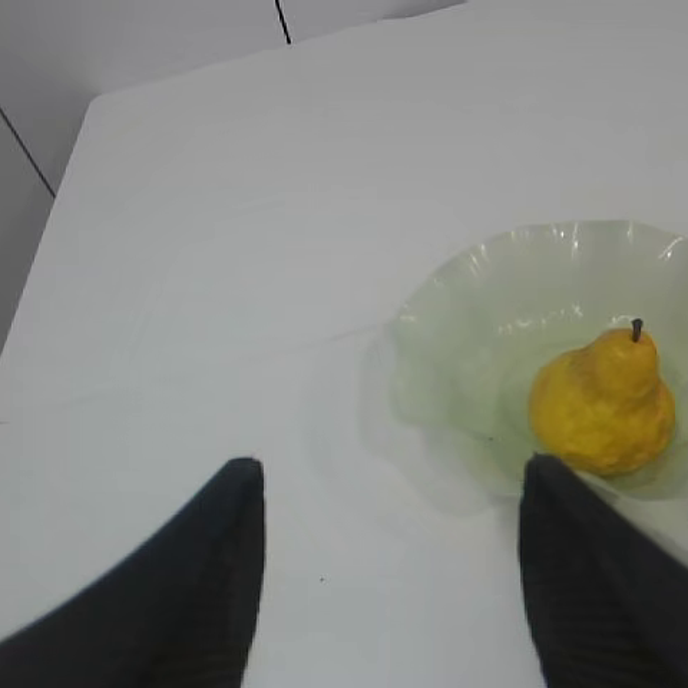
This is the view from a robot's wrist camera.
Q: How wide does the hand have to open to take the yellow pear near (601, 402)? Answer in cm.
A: 6.6 cm.
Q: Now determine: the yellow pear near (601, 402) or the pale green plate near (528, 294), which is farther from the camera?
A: The pale green plate.
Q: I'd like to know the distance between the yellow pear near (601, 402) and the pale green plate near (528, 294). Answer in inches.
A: 5.5 in.
